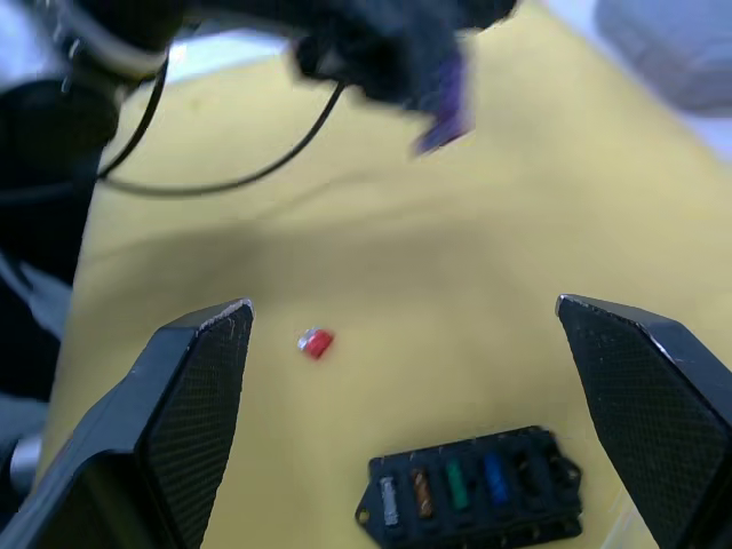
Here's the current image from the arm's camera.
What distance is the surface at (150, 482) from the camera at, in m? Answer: 0.058m
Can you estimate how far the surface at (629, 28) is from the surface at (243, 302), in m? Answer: 0.541m
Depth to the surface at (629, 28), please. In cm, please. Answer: 46.3cm
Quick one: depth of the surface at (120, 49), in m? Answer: 0.202m
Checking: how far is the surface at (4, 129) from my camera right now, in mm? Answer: 211mm
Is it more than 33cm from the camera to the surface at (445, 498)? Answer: no
